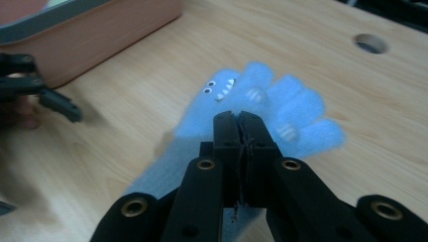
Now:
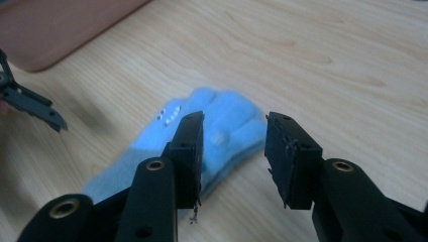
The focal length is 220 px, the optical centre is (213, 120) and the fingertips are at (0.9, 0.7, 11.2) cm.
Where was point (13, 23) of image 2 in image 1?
[41, 48]
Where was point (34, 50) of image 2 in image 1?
[53, 70]
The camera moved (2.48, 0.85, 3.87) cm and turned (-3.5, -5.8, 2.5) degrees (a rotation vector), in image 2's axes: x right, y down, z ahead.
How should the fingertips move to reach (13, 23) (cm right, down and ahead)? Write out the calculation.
Match in image 1: (41, 48)
Lens distortion: small
Corrected for the turn = (41, 48) rotated by (3.5, 5.8, -2.5) degrees = (68, 45)
Disparity in x = 68 - 13 = 55 px
Pixels from centre = 68 - 213 = -145 px
Depth = (focal length * move right - pixels from centre * move ahead) / disparity = (220 * 2.48 - (-145) * 3.87) / 55 = (545.6 - (-561.15)) / 55 = 1106.75 / 55 = 20.1 cm
Right of the camera ~ -18.4 cm
Down from the camera ~ -9.0 cm
Offset = (right, down, depth) - fingertips = (-18.4, -9.0, 20.1) - (0.9, 0.7, 11.2) = (-19.3, -9.7, 8.9) cm
Is that point where the fingertips would close? no
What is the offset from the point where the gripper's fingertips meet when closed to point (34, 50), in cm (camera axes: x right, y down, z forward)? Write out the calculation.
Match in image 1: (53, 70)
Lens distortion: small
Corrected for the turn = (53, 70) rotated by (3.5, 5.8, -2.5) degrees = (81, 66)
Disparity in x = 81 - 34 = 47 px
Pixels from centre = 81 - 213 = -132 px
Depth = (focal length * move right - pixels from centre * move ahead) / disparity = (220 * 2.48 - (-132) * 3.87) / 47 = (545.6 - (-510.84)) / 47 = 1056.44 / 47 = 22.5 cm
Right of the camera ~ -18.5 cm
Down from the camera ~ -7.3 cm
Offset = (right, down, depth) - fingertips = (-18.5, -7.3, 22.5) - (0.9, 0.7, 11.2) = (-19.4, -8.0, 11.3) cm
Is that point where the fingertips would close? no
